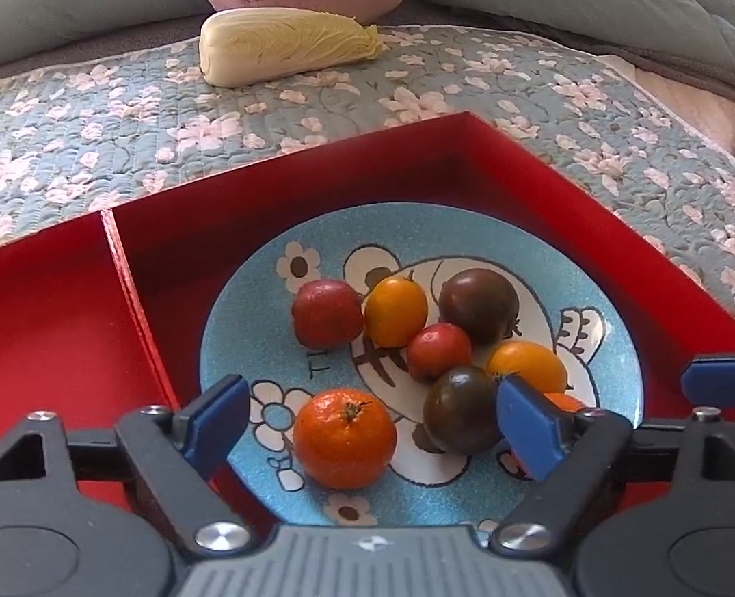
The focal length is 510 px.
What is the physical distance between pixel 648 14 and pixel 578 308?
2.161 feet

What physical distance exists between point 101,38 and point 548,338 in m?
0.731

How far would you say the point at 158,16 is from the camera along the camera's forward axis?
64.6 centimetres

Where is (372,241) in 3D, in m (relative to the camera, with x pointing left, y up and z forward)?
(-0.003, 0.033, 0.295)

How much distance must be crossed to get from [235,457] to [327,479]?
37 mm

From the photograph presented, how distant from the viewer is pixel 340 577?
2.06 inches

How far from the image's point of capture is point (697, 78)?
0.628m

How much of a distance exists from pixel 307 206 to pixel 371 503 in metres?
0.174

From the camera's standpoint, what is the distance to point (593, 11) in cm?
64.3

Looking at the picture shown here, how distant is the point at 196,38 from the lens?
59.4cm

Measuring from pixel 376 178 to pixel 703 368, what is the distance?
0.225 m

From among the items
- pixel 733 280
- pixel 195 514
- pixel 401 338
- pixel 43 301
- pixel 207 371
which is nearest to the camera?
pixel 195 514

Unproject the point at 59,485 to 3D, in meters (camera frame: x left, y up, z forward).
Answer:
(0.048, -0.030, 0.066)

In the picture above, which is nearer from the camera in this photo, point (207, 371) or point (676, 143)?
point (207, 371)

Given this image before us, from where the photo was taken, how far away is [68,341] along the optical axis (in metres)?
0.250

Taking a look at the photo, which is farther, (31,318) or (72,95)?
(72,95)

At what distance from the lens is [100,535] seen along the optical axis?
5.8cm

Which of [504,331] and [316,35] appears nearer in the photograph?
[504,331]

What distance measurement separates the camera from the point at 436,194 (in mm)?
338

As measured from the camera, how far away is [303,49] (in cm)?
49.1

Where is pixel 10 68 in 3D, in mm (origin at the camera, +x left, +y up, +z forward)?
(528, 327, 557)

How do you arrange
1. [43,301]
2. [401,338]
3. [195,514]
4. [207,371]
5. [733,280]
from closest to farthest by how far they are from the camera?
[195,514], [207,371], [401,338], [43,301], [733,280]

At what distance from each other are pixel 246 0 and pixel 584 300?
1.828 ft
